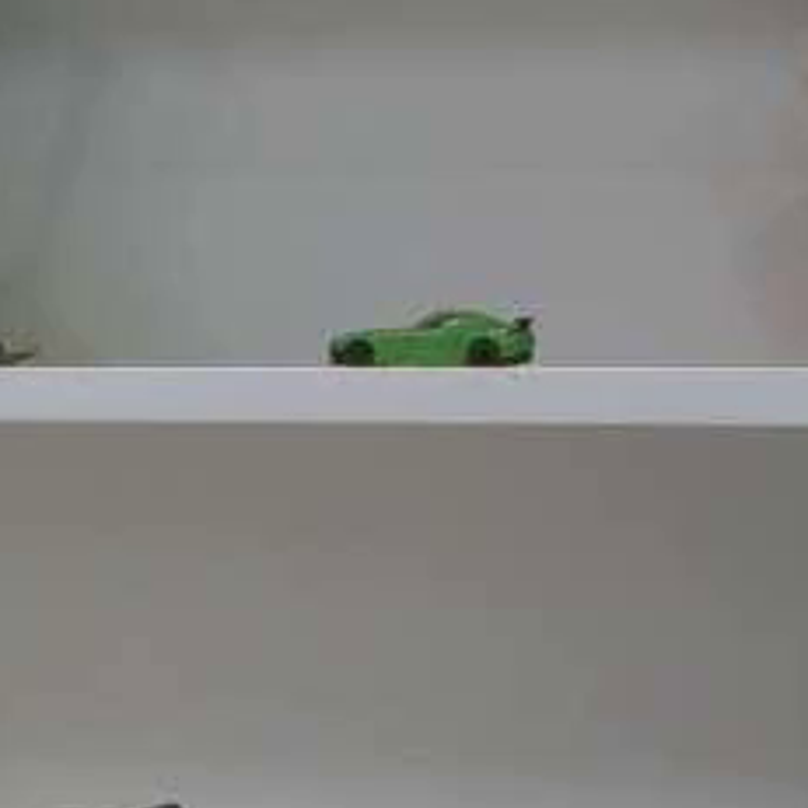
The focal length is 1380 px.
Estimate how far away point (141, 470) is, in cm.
70.9
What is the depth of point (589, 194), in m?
0.670
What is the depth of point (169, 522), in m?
0.709
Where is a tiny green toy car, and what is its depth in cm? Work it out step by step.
Location: (438, 337)
Edge pixels: (330, 339), (533, 339)
Apparent span = 533 - 330 = 203 px
Actual span ≈ 8.1 cm
Distance from the camera = focal length · actual span / apparent span = 1380 · 8.1 / 203 = 55.1 cm
